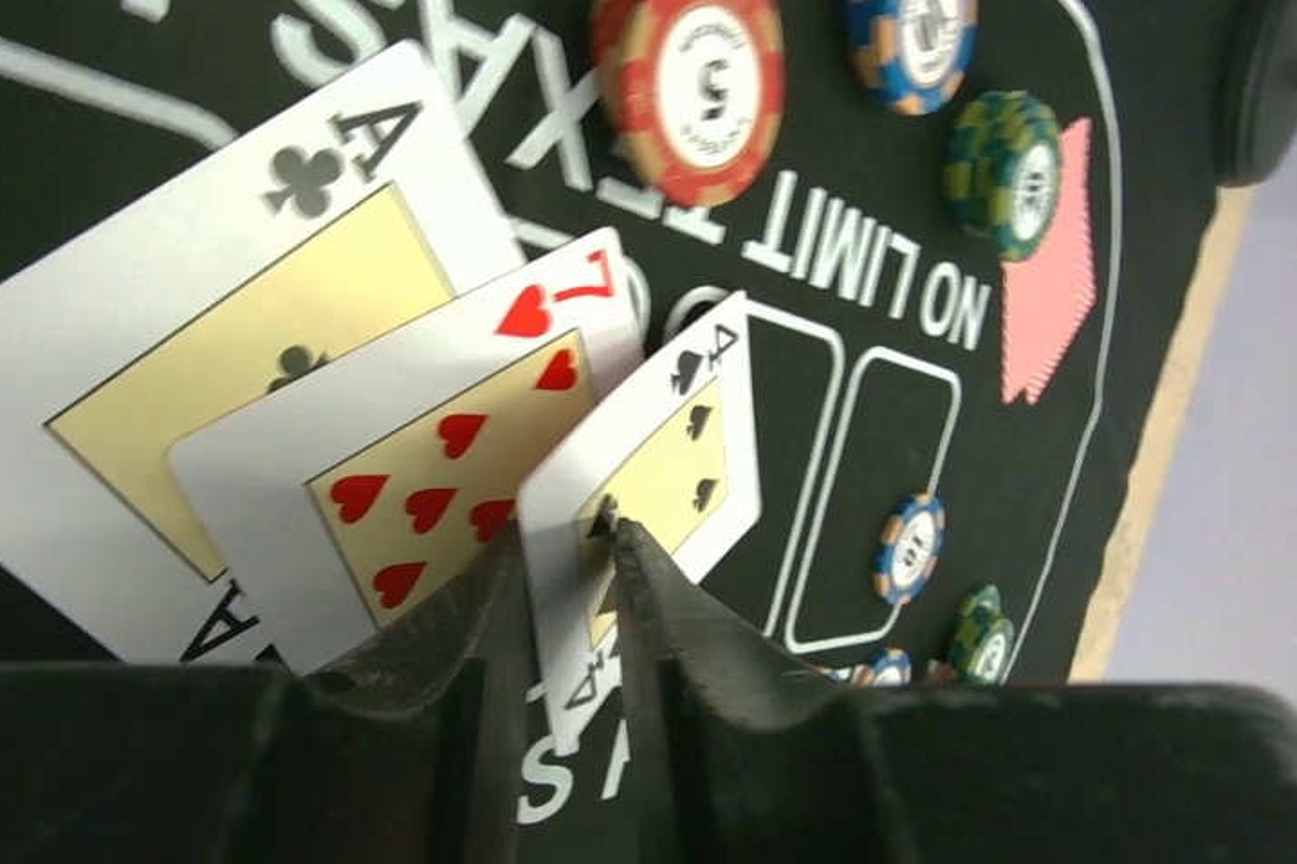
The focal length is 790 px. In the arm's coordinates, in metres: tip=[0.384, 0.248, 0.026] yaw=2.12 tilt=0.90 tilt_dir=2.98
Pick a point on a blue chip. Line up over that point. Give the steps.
Blue chip: pixel (911, 33)
Going straight down, the gripper lands at: (569, 580)
Error right in the picture ≈ 0.089 m
Error up in the picture ≈ 0.112 m
Picture right, in the arm's axes = (cos(yaw), sin(yaw)) = (cos(2.12), sin(2.12)) = (-0.522, 0.853)
Picture up, in the arm's axes = (-sin(yaw), cos(yaw)) = (-0.853, -0.522)
Move = error right × picture right + error up × picture up = 0.089 × (-0.522, 0.853) + 0.112 × (-0.853, -0.522) = (-0.142, 0.017) m
Target = tip + move = (0.384, 0.248) + (-0.142, 0.017) = (0.242, 0.265) m
Length of the move = √((-0.142)² + 0.017²) = 0.143 m
Lined up before the move (within 0.02 m)? 0.143 ≥ 0.02, so no
